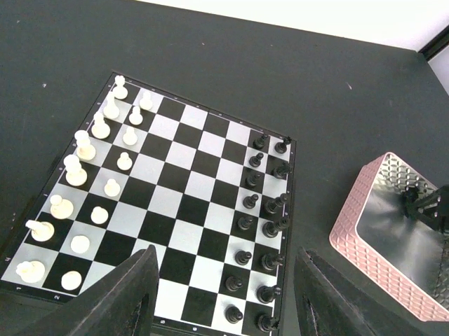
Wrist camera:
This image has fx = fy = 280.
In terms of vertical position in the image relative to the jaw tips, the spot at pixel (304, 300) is further down.
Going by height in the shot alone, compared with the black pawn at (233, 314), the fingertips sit higher.
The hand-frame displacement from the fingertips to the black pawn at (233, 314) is 0.006 meters to the right, 0.176 meters down and 0.111 meters forward.
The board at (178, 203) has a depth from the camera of 0.311 meters.
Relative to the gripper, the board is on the left.
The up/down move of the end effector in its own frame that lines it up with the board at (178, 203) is 0.097 meters down.
